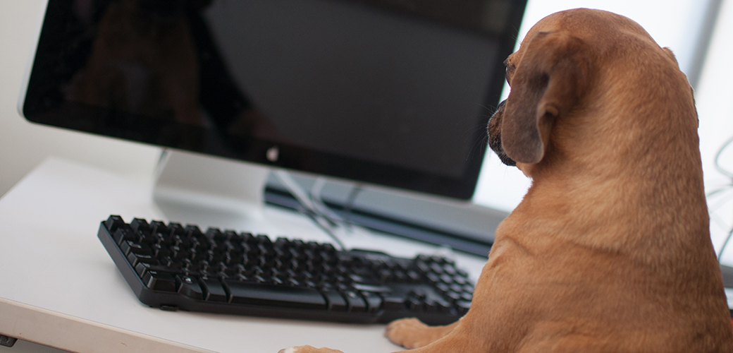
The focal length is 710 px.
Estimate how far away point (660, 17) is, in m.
1.415
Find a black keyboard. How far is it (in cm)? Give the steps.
Location: (280, 274)
Endpoints: (107, 251), (471, 298)
Size in pixels = sqrt((471 - 107)^2 + (298 - 251)^2) = 367 px
True size ≈ 38.7 cm
Depth = focal length * true size / size in pixels = 710 * 38.7 / 367 = 74.9 cm
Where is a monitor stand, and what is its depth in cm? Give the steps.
Location: (208, 189)
Endpoints: (155, 181), (262, 200)
Size in pixels = sqrt((262 - 155)^2 + (200 - 181)^2) = 109 px
True size ≈ 16.1 cm
Depth = focal length * true size / size in pixels = 710 * 16.1 / 109 = 104.9 cm
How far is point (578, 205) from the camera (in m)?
0.703
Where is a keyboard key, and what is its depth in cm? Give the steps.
Location: (275, 296)
Endpoints: (230, 291), (325, 301)
Size in pixels = sqrt((325 - 230)^2 + (301 - 291)^2) = 96 px
True size ≈ 9.7 cm
Depth = focal length * true size / size in pixels = 710 * 9.7 / 96 = 71.7 cm
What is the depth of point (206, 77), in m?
0.956
